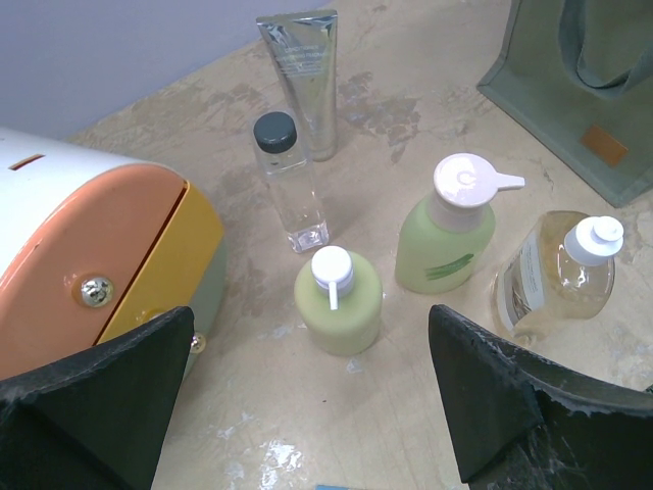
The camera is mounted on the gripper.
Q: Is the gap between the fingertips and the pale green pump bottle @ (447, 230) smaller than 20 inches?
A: yes
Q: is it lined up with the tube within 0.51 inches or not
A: no
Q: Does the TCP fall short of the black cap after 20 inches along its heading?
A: no
